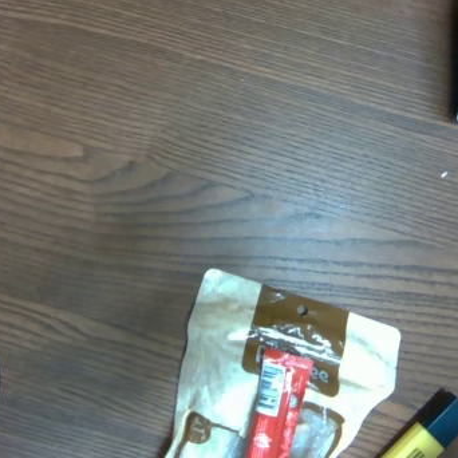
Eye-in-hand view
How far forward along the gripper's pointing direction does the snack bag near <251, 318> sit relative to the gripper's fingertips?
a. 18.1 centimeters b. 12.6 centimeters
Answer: a.
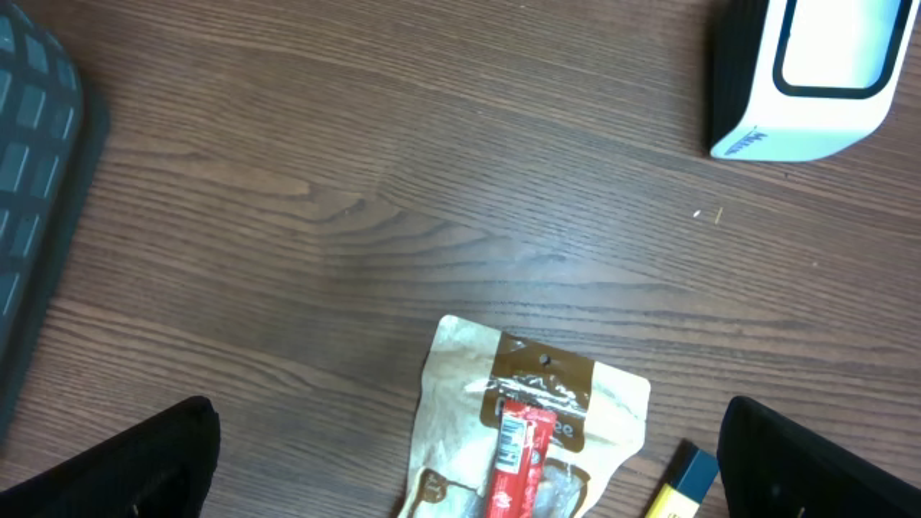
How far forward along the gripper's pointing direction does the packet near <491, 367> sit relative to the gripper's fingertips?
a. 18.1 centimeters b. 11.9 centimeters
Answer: a.
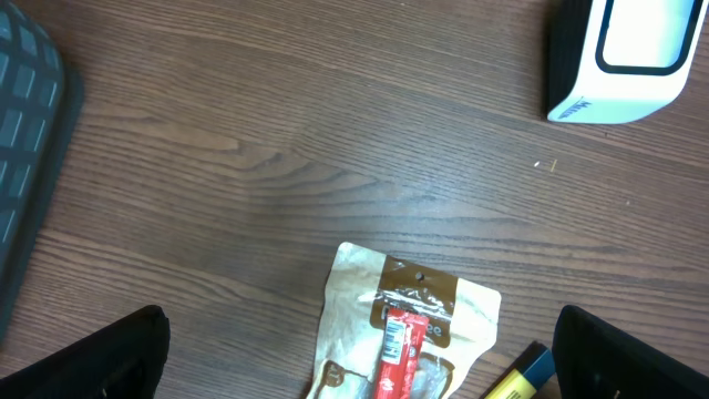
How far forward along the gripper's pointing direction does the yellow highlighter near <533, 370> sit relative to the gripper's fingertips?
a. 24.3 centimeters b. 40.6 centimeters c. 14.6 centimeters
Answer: c.
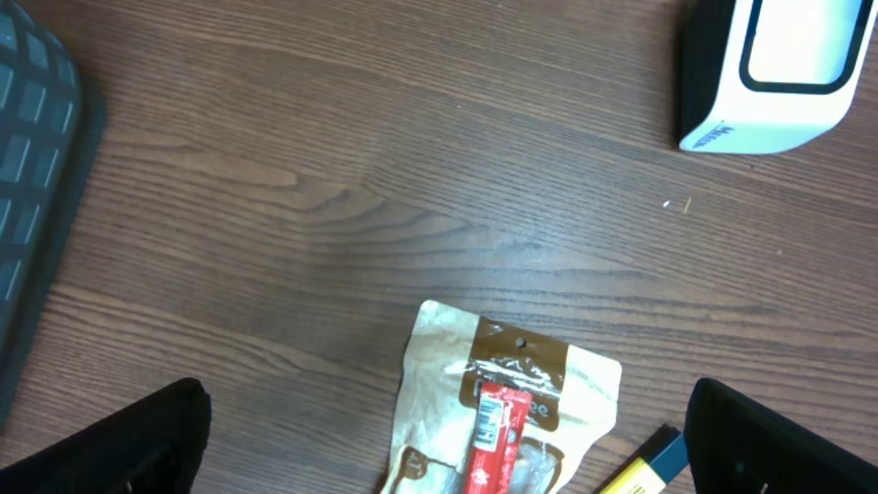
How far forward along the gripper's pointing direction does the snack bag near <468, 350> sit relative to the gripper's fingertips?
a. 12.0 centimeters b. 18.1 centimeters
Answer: b.
